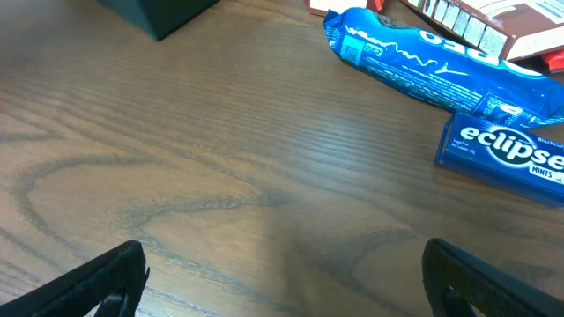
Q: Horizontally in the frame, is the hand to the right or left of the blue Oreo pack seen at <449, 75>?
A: left
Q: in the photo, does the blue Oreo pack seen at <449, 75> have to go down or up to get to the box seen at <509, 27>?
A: up
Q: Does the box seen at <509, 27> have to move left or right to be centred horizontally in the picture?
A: left
